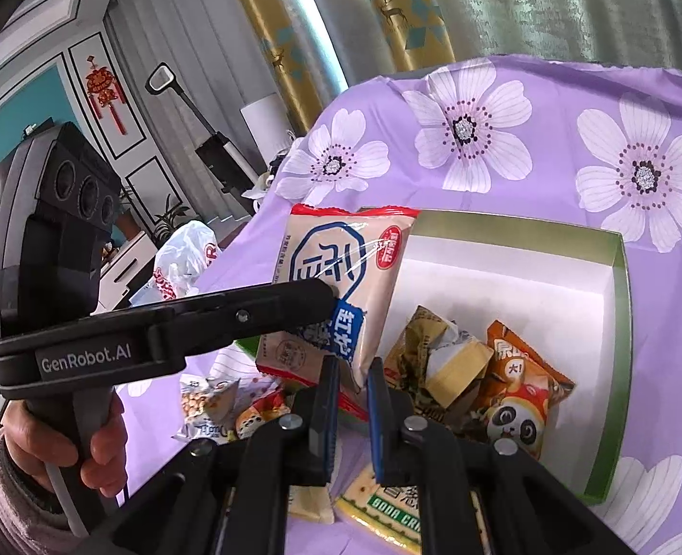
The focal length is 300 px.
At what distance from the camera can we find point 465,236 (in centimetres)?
24.9

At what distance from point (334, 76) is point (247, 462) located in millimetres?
1041

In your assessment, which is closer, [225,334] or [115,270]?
[225,334]

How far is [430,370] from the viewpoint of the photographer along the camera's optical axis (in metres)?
0.133

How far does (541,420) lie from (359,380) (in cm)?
10.0

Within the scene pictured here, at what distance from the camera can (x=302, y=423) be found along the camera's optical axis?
0.079 meters

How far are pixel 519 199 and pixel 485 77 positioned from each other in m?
0.191

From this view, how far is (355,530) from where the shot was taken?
135 millimetres

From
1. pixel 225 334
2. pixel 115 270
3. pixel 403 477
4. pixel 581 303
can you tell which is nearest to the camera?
pixel 403 477

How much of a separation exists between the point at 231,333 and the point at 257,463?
0.185 feet

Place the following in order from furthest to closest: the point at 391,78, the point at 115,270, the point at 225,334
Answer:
1. the point at 115,270
2. the point at 391,78
3. the point at 225,334

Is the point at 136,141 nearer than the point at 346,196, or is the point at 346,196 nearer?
the point at 346,196

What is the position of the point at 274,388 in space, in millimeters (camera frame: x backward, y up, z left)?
(-244, -97, 59)

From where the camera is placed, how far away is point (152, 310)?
0.274 ft

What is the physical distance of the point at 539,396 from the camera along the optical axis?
122mm

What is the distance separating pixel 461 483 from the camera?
0.051 m

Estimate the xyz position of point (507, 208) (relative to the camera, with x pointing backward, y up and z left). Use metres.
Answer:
(-0.368, 0.102, -0.236)

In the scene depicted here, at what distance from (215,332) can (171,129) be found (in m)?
2.093

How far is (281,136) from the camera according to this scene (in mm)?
1006

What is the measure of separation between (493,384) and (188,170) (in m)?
2.203

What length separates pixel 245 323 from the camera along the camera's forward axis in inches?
4.36

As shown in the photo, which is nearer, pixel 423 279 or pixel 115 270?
pixel 423 279

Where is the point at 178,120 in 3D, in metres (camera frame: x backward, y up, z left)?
(-1.472, 1.004, 1.035)
